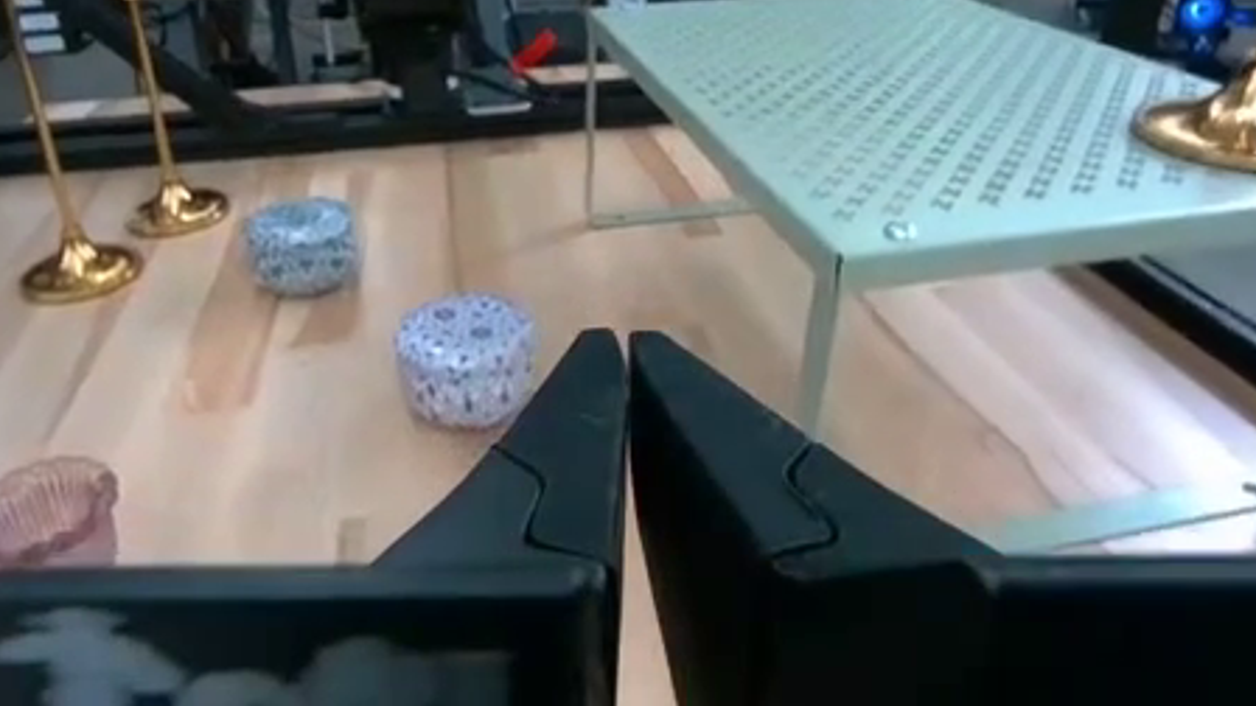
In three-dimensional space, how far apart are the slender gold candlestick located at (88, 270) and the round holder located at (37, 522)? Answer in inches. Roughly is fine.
~13 in
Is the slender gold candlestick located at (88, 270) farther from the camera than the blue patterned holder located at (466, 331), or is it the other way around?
Looks like the slender gold candlestick.
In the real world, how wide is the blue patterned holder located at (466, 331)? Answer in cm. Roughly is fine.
Roughly 6 cm.
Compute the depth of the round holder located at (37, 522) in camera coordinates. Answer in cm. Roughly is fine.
Somewhere near 24 cm.
